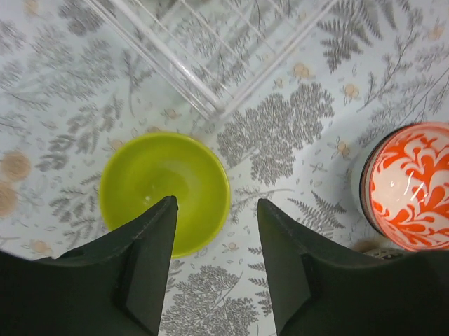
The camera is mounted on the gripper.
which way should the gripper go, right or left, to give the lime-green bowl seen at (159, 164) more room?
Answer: Right
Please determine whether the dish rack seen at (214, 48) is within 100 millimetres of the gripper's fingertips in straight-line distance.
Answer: Nope
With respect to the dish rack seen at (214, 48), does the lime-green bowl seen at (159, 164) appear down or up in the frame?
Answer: Down
